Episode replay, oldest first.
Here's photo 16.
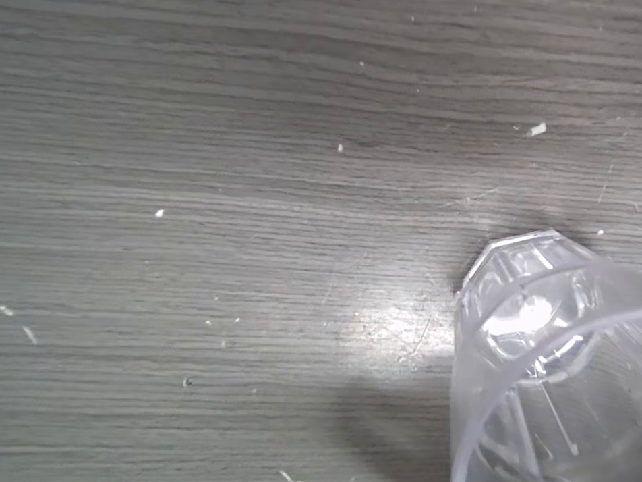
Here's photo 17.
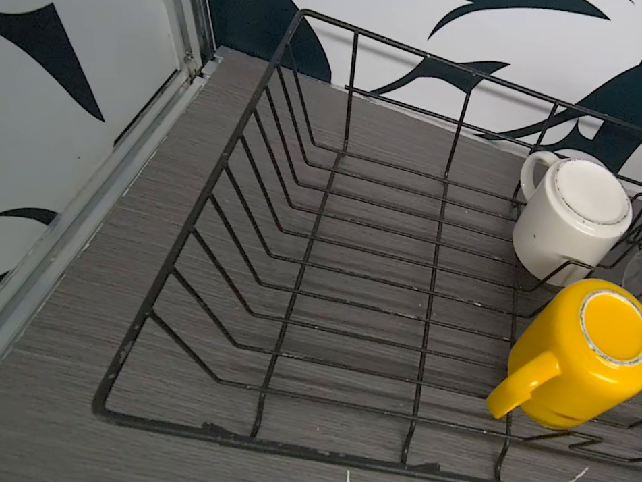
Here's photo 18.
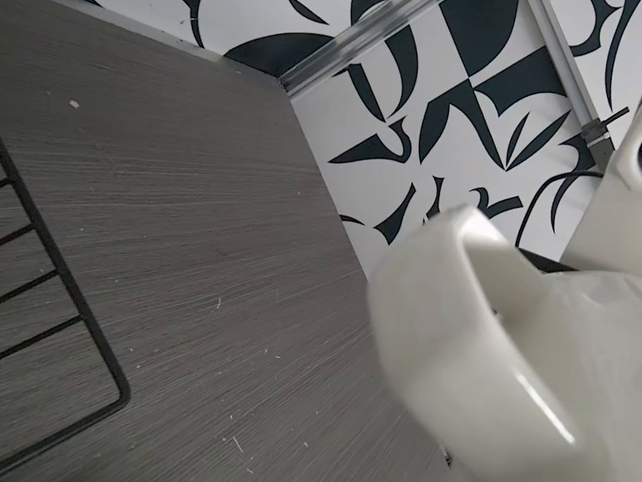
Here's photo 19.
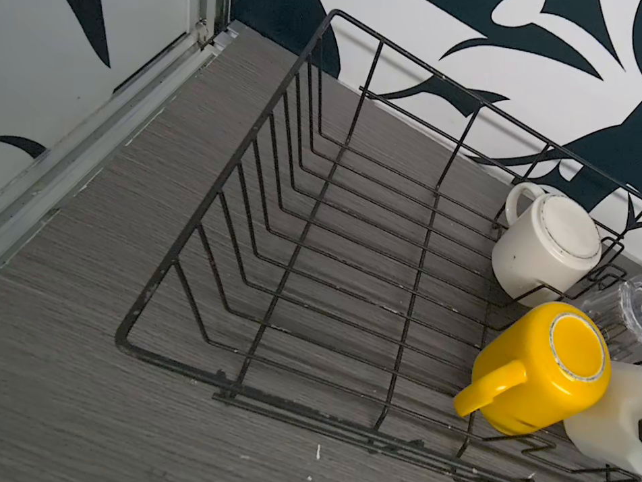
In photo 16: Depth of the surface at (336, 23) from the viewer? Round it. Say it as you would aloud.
fifteen centimetres

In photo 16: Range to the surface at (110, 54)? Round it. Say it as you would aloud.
sixteen centimetres

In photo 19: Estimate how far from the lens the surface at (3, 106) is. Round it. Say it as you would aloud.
forty-four centimetres

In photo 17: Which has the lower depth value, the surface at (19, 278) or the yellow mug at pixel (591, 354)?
the yellow mug at pixel (591, 354)

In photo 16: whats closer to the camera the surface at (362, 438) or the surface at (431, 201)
the surface at (431, 201)

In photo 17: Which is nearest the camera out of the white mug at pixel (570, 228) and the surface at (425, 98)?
the white mug at pixel (570, 228)

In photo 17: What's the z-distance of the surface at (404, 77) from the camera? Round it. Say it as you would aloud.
fifty-four centimetres

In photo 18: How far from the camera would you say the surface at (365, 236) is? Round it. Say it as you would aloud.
eighty-nine centimetres

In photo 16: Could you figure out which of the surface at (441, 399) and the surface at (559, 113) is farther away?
the surface at (441, 399)

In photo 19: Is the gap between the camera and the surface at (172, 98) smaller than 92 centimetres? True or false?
true

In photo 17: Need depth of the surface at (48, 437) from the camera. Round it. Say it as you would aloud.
thirty-four centimetres

